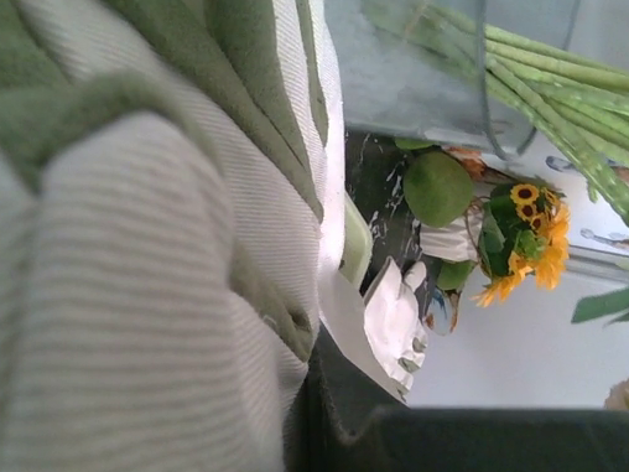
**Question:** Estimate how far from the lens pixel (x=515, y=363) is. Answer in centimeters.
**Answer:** ~71.6 centimeters

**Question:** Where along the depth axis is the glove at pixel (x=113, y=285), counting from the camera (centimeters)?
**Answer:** ~4.6 centimeters

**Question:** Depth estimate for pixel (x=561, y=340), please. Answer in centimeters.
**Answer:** ~70.0 centimeters

